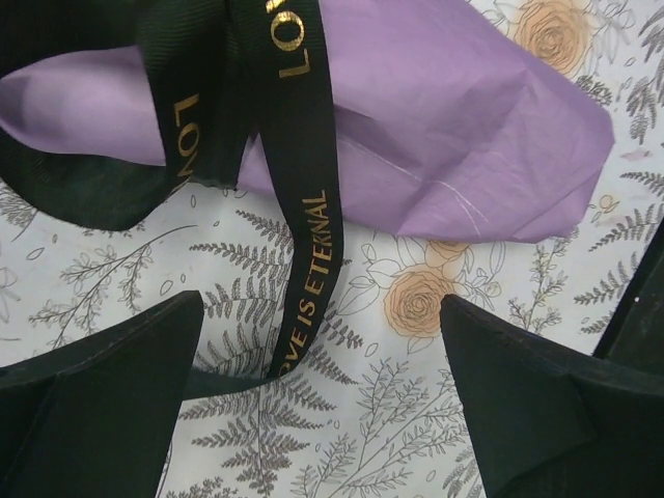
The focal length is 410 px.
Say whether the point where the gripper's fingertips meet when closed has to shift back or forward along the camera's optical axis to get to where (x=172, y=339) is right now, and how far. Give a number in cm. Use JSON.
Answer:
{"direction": "back", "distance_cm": 2.7}

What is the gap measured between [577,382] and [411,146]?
3.87 inches

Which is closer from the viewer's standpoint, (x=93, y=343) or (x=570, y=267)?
(x=93, y=343)

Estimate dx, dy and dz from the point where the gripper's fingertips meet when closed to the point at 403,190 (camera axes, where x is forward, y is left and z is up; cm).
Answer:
(1.3, -3.3, 4.3)

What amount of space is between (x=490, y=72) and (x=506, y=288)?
0.397 ft

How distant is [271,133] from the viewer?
131 mm

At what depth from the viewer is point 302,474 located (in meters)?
0.224

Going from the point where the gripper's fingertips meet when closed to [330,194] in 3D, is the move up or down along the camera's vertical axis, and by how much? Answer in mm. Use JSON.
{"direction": "up", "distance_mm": 40}

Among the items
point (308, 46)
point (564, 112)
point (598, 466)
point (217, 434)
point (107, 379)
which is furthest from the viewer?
point (217, 434)

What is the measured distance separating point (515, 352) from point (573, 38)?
188 millimetres

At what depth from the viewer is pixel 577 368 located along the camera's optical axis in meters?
0.079

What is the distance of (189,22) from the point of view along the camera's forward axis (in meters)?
0.099

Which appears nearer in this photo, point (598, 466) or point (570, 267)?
point (598, 466)

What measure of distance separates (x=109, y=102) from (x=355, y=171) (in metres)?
0.083

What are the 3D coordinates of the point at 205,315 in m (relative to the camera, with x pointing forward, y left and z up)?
(0.200, 0.058, -0.031)

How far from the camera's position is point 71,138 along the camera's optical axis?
0.122 m

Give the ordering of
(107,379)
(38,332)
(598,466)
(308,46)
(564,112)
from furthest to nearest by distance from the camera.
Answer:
(38,332), (564,112), (308,46), (107,379), (598,466)

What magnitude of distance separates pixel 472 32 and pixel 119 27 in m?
0.115

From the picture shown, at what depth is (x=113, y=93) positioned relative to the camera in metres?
0.115

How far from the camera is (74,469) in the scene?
75 mm

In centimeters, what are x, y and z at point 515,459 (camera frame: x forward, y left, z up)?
(9.1, -4.3, -4.7)

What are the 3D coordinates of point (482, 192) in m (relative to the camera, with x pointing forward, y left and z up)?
(0.173, -0.068, 0.026)

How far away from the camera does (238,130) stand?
0.130 meters

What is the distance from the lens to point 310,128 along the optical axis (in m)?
0.132

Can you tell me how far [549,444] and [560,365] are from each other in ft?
0.050

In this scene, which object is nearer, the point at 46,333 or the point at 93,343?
the point at 93,343

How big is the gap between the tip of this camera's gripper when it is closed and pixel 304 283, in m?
0.047
